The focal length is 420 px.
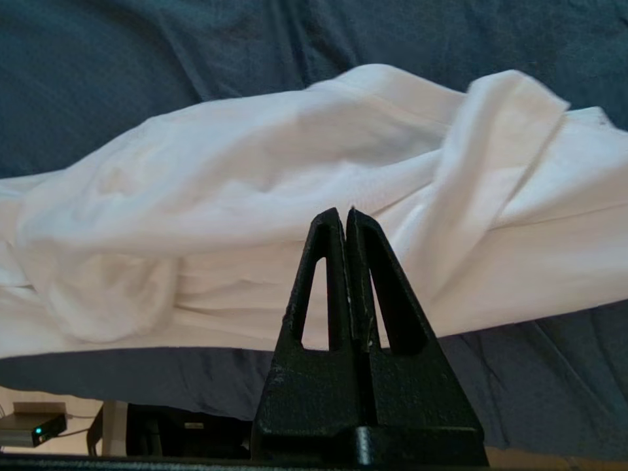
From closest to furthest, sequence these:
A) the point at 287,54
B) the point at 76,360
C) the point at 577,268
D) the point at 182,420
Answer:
1. the point at 577,268
2. the point at 287,54
3. the point at 76,360
4. the point at 182,420

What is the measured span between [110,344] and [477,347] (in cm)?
29.1

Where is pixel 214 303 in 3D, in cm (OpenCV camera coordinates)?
(-7.3, 4.9, 30.4)

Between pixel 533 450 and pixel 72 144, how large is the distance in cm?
46.2

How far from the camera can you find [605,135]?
0.214 metres

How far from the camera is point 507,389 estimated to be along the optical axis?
11.35 inches

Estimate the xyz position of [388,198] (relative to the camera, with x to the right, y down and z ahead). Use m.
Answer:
(0.039, -0.020, 0.222)

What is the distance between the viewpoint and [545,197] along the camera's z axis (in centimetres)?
21.7

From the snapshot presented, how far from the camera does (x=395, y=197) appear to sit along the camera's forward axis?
221mm

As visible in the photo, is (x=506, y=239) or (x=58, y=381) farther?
(x=58, y=381)

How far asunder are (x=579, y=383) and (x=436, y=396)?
0.258 meters

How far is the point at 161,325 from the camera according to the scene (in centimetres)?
32.3

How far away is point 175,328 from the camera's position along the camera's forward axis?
1.068 ft

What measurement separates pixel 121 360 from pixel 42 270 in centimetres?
11.3

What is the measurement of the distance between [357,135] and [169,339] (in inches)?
8.58

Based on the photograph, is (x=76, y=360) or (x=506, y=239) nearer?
(x=506, y=239)

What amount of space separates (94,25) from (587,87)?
39.7cm

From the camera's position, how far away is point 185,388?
371 mm

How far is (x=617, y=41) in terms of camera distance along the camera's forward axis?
0.818 ft

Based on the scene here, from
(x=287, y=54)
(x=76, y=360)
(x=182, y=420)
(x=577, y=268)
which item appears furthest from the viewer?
(x=182, y=420)

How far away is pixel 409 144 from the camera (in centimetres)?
24.4

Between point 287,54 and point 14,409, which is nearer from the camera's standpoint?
point 287,54

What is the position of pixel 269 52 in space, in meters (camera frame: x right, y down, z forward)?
(-0.034, -0.139, 0.315)
